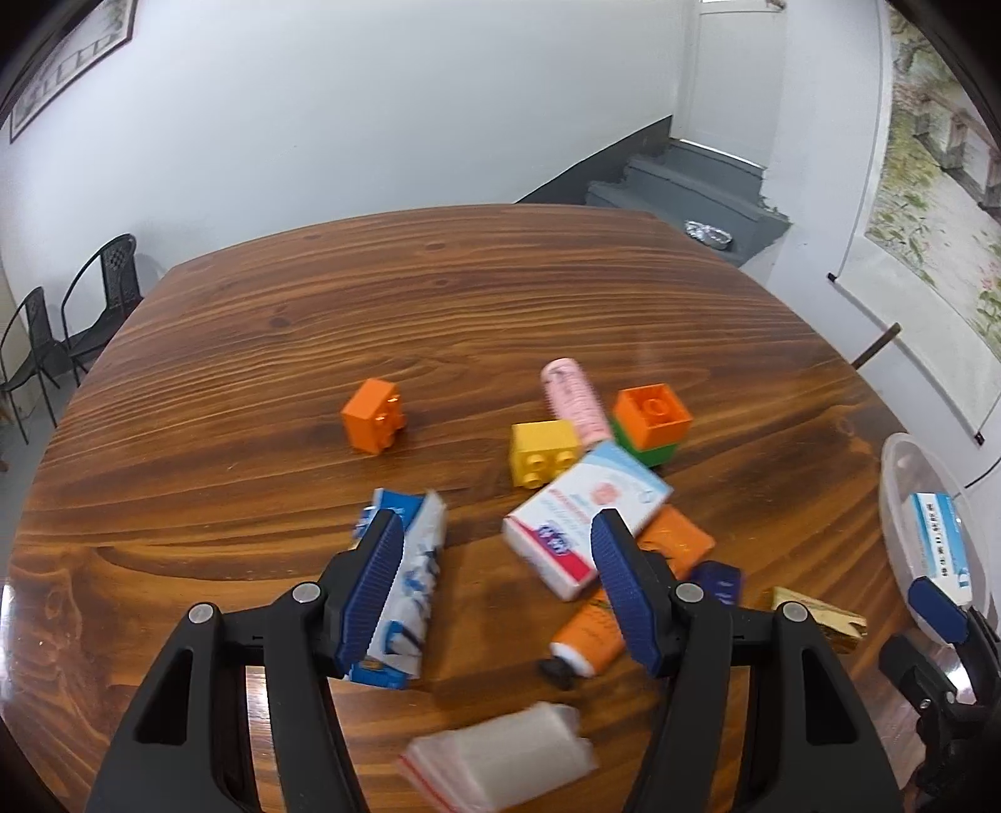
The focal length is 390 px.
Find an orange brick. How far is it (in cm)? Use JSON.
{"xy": [373, 419], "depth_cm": 20.8}
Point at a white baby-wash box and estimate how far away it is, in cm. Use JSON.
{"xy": [547, 529], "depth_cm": 16.6}
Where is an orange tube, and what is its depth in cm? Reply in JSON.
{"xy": [585, 647], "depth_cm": 13.2}
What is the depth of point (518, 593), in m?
0.170
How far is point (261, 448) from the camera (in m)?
0.223
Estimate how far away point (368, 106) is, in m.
1.193
